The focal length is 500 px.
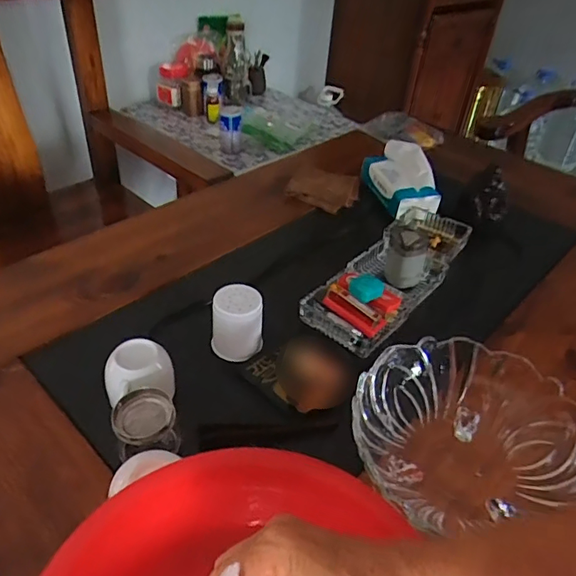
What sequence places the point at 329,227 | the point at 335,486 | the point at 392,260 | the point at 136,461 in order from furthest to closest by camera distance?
the point at 329,227 → the point at 392,260 → the point at 136,461 → the point at 335,486

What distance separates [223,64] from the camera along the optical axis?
1832 mm

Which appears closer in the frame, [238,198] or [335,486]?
[335,486]

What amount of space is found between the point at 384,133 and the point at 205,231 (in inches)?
21.91

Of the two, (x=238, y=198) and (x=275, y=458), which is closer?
(x=275, y=458)

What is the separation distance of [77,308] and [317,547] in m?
0.55

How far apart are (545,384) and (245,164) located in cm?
107.4

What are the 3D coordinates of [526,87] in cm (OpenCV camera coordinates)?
(110.7, -93.0, 233.9)

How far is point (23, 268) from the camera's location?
740 millimetres

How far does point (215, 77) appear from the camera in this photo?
1.57m

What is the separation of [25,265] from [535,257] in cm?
92.5

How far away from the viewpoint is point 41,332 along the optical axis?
0.68 metres

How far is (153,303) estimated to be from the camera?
729mm

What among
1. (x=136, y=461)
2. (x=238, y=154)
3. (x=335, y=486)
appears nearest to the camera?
(x=335, y=486)

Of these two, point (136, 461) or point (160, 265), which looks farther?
point (160, 265)

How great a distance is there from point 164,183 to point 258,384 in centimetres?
113.1

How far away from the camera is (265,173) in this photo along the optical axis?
100.1 cm

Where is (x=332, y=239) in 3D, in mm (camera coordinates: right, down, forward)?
(77, -83, 865)

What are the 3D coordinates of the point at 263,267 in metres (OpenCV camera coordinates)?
(-0.040, -0.033, 0.809)

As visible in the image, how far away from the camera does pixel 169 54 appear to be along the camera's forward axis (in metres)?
1.76

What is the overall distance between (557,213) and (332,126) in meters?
0.83

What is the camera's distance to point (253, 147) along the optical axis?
4.816 ft

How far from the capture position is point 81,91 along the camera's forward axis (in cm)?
140.7
